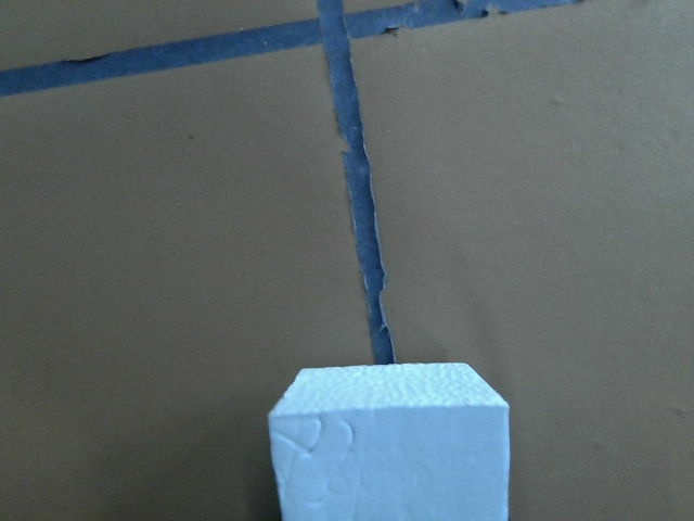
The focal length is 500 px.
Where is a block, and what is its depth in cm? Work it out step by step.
Position in the image: (401, 442)
Edge pixels: (271, 442), (509, 442)
Size in the image = 509 - 271 = 238 px
Actual size ≈ 6.1 cm
Distance = focal length · actual size / size in the image = 500 · 6.1 / 238 = 12.8 cm
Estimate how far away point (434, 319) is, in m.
0.191
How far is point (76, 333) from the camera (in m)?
0.192
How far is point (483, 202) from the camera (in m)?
0.191
